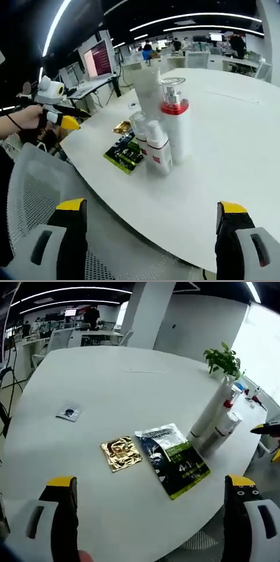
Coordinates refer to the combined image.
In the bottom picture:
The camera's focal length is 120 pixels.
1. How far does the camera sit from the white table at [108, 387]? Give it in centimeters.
About 39.5 centimeters.
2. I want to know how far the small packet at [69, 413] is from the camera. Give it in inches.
About 10.8 inches.
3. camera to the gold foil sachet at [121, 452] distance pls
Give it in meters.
About 0.233 meters.
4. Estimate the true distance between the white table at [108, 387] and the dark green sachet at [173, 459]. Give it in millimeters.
About 304 millimeters.
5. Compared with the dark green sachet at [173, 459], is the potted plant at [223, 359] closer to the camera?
No.
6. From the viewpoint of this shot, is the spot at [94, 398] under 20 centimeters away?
No.
